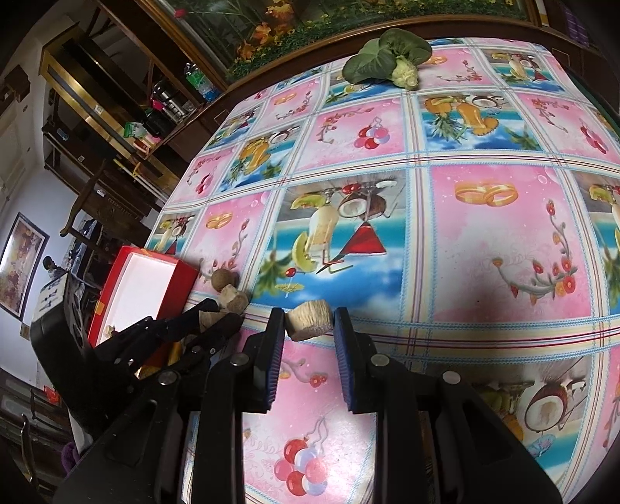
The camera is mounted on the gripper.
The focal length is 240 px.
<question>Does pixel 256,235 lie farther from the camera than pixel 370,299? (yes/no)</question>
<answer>yes</answer>
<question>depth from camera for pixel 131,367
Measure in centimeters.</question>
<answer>13.2 cm</answer>
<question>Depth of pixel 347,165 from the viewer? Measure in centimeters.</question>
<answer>22.0 cm</answer>
